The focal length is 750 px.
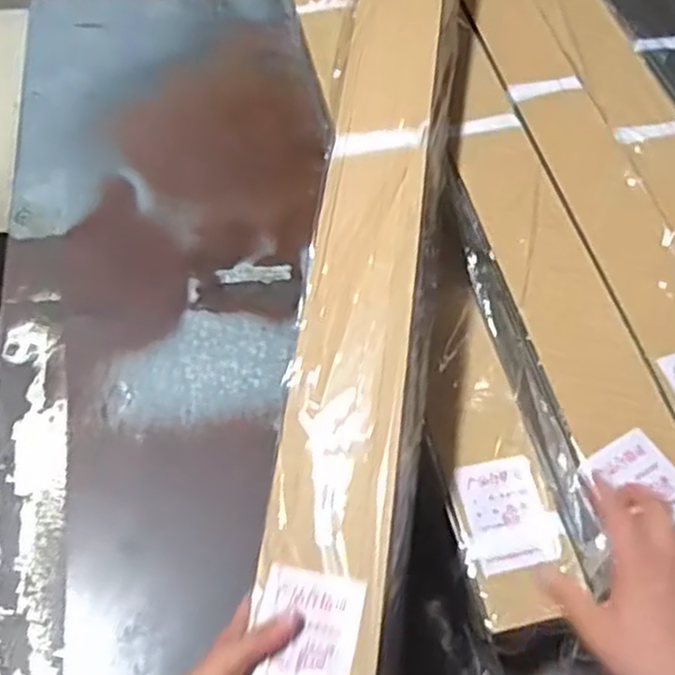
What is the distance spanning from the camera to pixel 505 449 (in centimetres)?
77.0

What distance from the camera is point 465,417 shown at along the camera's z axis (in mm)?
795

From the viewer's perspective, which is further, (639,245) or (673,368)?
(639,245)

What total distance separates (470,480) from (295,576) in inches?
9.39

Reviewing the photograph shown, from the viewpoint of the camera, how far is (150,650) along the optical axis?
0.762 meters

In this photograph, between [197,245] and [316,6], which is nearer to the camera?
[197,245]

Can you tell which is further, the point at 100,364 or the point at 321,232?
the point at 100,364

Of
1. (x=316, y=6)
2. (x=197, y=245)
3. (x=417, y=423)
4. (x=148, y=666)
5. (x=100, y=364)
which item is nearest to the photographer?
(x=417, y=423)

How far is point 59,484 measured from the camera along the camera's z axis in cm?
85.3

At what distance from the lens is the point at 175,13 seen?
50.24 inches

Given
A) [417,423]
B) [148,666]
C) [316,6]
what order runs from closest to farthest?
[417,423], [148,666], [316,6]

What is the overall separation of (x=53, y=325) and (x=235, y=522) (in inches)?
13.62

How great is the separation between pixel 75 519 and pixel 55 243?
378mm

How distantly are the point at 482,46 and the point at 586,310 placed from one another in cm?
42.3

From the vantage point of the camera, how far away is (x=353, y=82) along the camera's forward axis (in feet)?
2.647

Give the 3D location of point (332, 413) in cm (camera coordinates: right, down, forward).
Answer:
(-0.4, 6.3, 63.7)

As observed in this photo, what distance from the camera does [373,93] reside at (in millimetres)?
793

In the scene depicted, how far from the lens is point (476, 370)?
0.826 m

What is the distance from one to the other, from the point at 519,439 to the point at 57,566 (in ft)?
1.617

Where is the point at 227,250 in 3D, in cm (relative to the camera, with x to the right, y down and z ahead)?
(-15.0, -12.2, 103.0)

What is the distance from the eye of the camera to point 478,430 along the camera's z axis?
785 mm

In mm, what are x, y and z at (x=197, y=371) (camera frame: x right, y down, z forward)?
(-169, 39, 926)

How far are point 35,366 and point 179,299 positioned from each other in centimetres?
18.8
